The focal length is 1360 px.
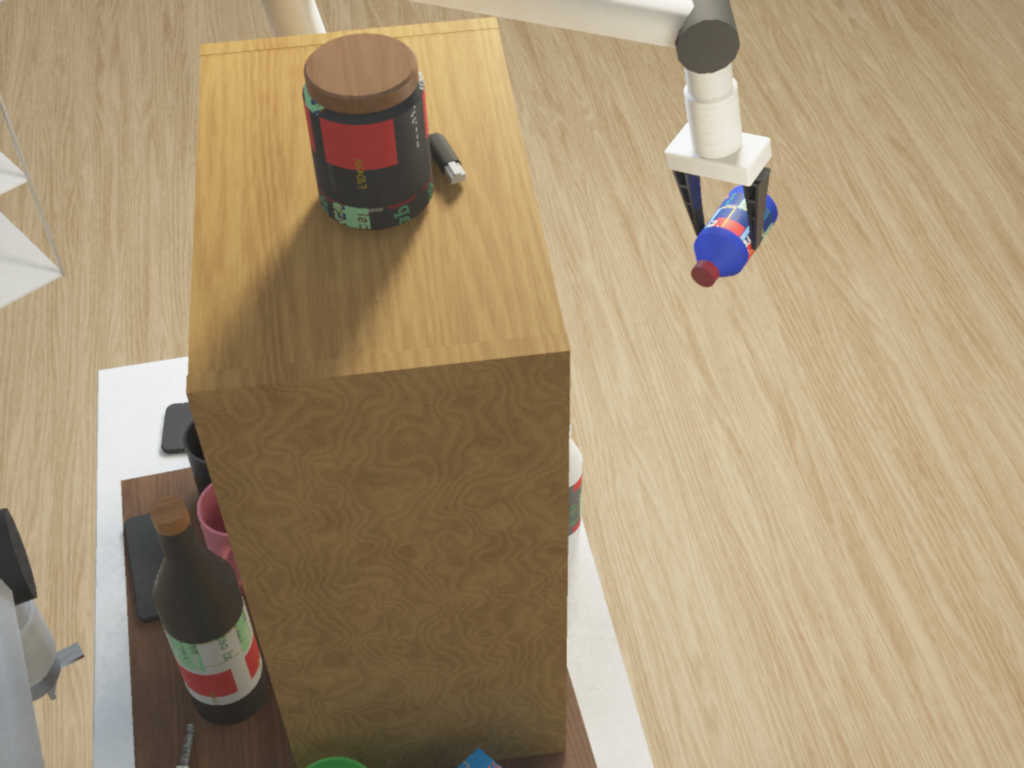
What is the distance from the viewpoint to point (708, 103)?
1.41 m

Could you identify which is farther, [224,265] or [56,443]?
[56,443]

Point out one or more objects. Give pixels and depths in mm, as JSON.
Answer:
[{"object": "bottle", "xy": [727, 239], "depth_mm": 1538}, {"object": "jar", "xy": [368, 130], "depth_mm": 924}]

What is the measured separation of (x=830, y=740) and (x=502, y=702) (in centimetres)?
94.9

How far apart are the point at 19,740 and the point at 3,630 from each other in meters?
0.11

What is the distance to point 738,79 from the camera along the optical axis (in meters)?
3.15

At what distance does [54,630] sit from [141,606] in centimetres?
83.6

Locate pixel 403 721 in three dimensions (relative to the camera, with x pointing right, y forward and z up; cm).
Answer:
(-9.9, 123.8, -30.7)

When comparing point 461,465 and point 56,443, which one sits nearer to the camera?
point 461,465

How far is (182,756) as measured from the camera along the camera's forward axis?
1.31 meters

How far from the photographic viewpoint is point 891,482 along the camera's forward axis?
234.3 cm

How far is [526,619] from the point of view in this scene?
1141mm

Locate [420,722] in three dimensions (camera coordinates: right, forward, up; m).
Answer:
(-0.084, 1.243, -0.309)

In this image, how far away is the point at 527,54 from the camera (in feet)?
10.63

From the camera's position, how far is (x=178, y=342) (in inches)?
102.90

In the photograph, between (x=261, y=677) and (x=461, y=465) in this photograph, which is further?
(x=261, y=677)

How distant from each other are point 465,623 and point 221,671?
11.14 inches

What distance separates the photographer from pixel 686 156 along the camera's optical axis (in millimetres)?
1479
